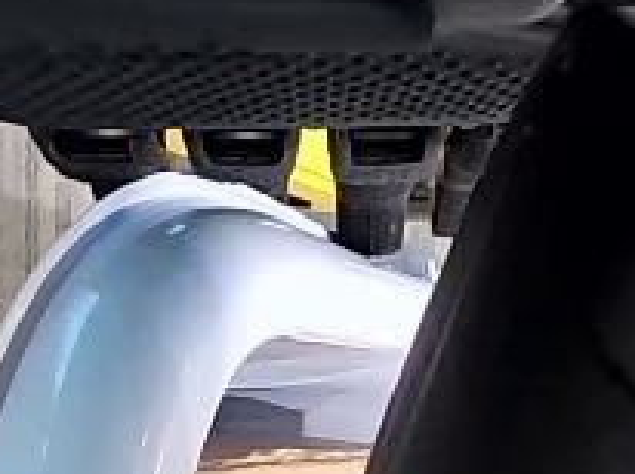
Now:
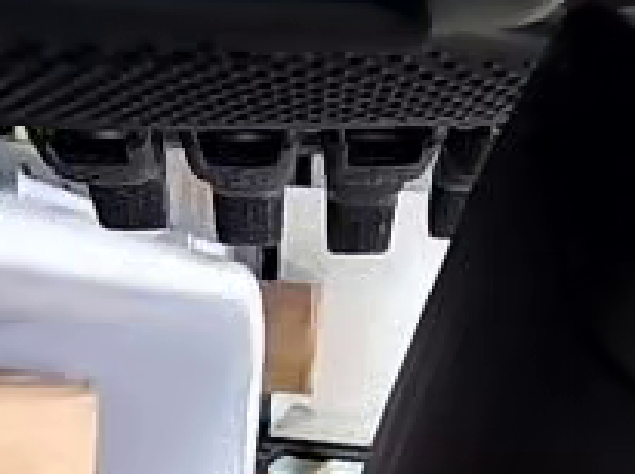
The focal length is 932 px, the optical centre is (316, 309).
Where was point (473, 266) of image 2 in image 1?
on the gripper
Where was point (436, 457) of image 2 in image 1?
on the gripper
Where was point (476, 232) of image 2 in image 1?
on the gripper
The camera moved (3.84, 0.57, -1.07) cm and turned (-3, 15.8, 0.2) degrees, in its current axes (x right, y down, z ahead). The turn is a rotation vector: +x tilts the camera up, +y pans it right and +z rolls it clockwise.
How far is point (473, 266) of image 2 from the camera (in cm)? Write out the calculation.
In image 1: it moves with the camera, so can't triangulate
Depth by eye: about 6.1 cm
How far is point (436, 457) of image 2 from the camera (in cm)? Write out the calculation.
In image 1: it moves with the camera, so can't triangulate
Depth by eye: about 6.3 cm
